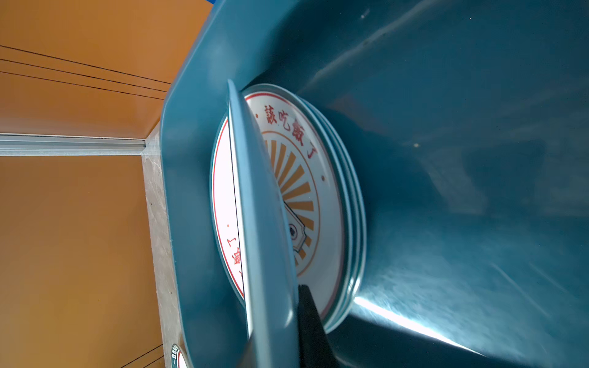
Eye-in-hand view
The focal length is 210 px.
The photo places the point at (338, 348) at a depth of fifteen centimetres.
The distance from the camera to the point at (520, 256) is nine centimetres.
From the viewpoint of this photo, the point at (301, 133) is thirteen centimetres away.
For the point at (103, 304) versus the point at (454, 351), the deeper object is the point at (103, 304).
